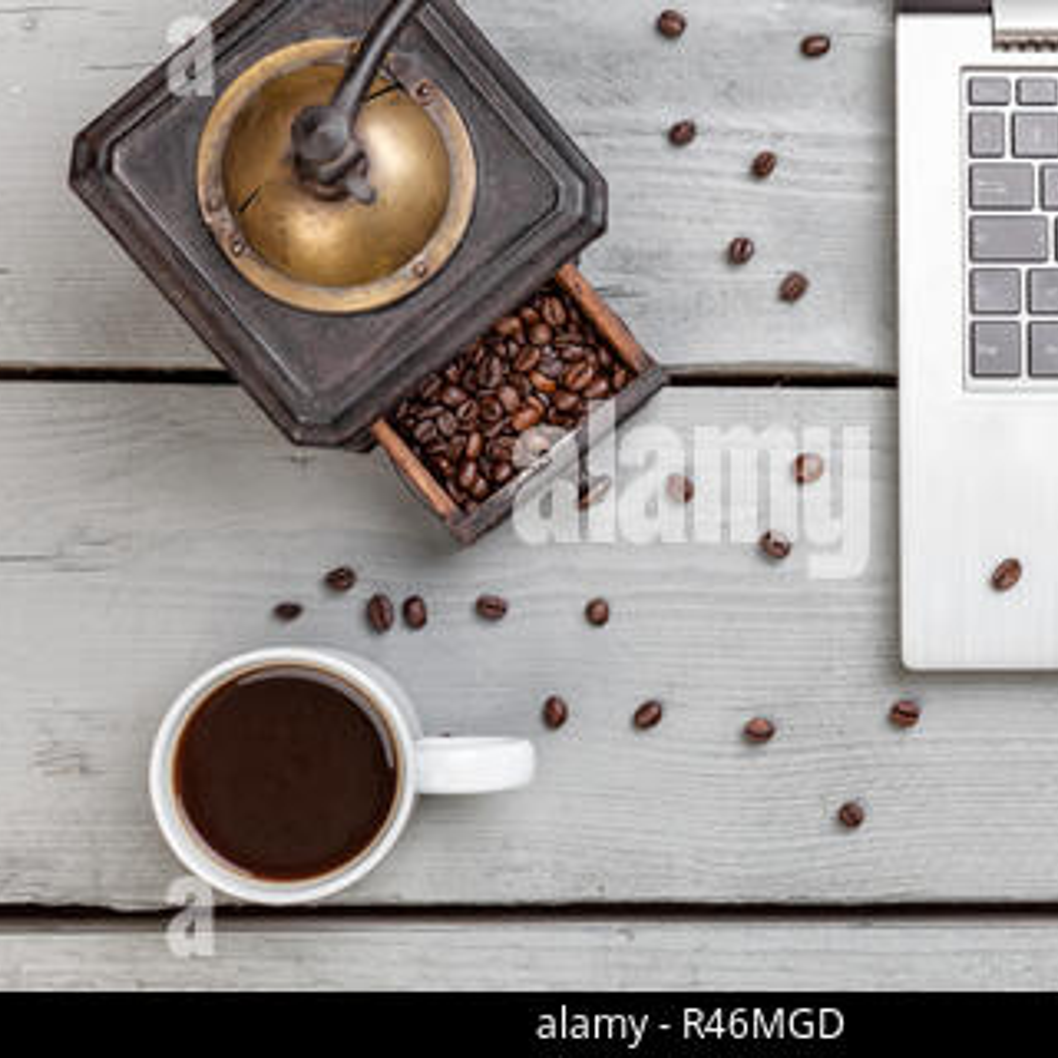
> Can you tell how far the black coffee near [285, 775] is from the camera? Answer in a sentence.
In this image, the depth of the black coffee near [285, 775] is roughly 71.9cm.
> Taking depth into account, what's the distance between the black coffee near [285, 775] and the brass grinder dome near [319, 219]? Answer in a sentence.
Going straight from the black coffee near [285, 775] to the brass grinder dome near [319, 219] covers 18.7cm.
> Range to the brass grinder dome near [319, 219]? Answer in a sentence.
In this image, the depth of the brass grinder dome near [319, 219] is roughly 64.8cm.
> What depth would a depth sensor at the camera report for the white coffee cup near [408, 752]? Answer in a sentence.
The scene depth at the white coffee cup near [408, 752] is 70.1cm.
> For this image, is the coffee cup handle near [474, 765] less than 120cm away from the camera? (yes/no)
yes
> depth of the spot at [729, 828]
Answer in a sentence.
The camera's distance to the spot at [729, 828] comes out to 77.0cm.
